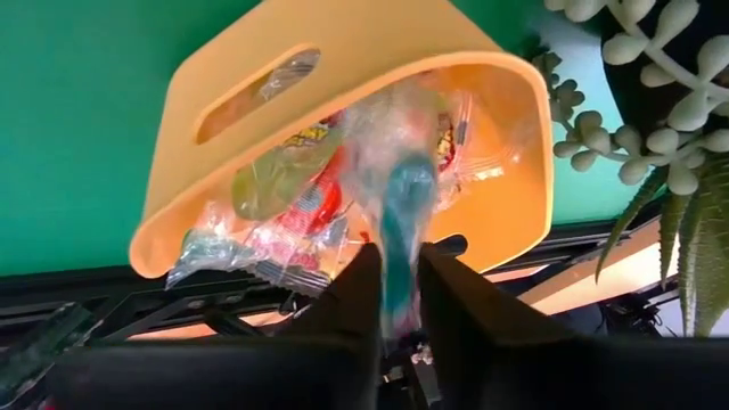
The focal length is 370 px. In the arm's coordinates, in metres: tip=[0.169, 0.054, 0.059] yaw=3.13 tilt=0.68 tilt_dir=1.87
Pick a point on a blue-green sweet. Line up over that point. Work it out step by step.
Blue-green sweet: at (401, 229)
Going straight down, the gripper lands at: (347, 107)
Error right in the picture ≈ 0.001 m
Error up in the picture ≈ 0.015 m (measured in the arm's xy plane; from this camera angle, the point appears below the landing spot)
Picture right, in the arm's axes = (cos(yaw), sin(yaw)) = (cos(3.13), sin(3.13)) = (-1.000, 0.012)
Picture up, in the arm's axes = (-sin(yaw), cos(yaw)) = (-0.012, -1.000)
Move = error right × picture right + error up × picture up = 0.001 × (-1.000, 0.012) + 0.015 × (-0.012, -1.000) = (-0.001, -0.015) m
Goal = tip + move = (0.169, 0.054) + (-0.001, -0.015) = (0.168, 0.039) m
Length of the move = √((-0.001)² + (-0.015)²) = 0.015 m
Lined up before the move (within 0.02 m)? 0.015 < 0.02, so yes
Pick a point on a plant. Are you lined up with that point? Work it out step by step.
Plant: at (657, 75)
Going straight down, the gripper lands at: (347, 107)
Error right in the picture ≈ 0.080 m
Error up in the picture ≈ 0.036 m
Picture right, in the arm's axes = (cos(yaw), sin(yaw)) = (cos(3.13), sin(3.13)) = (-1.000, 0.012)
Picture up, in the arm's axes = (-sin(yaw), cos(yaw)) = (-0.012, -1.000)
Move = error right × picture right + error up × picture up = 0.080 × (-1.000, 0.012) + 0.036 × (-0.012, -1.000) = (-0.080, -0.035) m
Goal = tip + move = (0.169, 0.054) + (-0.080, -0.035) = (0.089, 0.019) m
Length of the move = √((-0.080)² + (-0.035)²) = 0.087 m
Lined up (within 0.02 m)? 0.087 ≥ 0.02, so no
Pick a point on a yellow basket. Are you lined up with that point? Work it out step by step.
Yellow basket: at (229, 80)
Going straight down, the gripper lands at: (347, 107)
Error right in the picture ≈ -0.035 m
Error up in the picture ≈ 0.047 m
Picture right, in the arm's axes = (cos(yaw), sin(yaw)) = (cos(3.13), sin(3.13)) = (-1.000, 0.012)
Picture up, in the arm's axes = (-sin(yaw), cos(yaw)) = (-0.012, -1.000)
Move = error right × picture right + error up × picture up = -0.035 × (-1.000, 0.012) + 0.047 × (-0.012, -1.000) = (0.034, -0.047) m
Goal = tip + move = (0.169, 0.054) + (0.034, -0.047) = (0.203, 0.007) m
Length of the move = √(0.034² + (-0.047)²) = 0.058 m
Lined up (within 0.02 m)? 0.058 ≥ 0.02, so no
